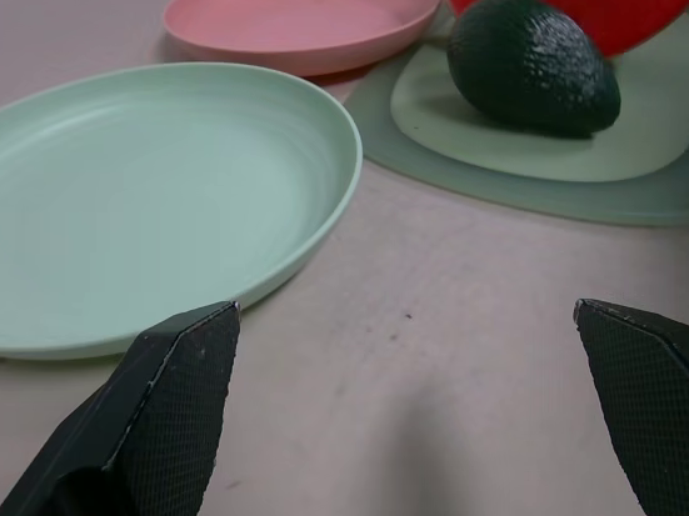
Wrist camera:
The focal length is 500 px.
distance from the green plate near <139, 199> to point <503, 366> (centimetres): 16.9
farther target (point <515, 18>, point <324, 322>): point <515, 18>
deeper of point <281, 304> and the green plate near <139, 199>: green plate near <139, 199>
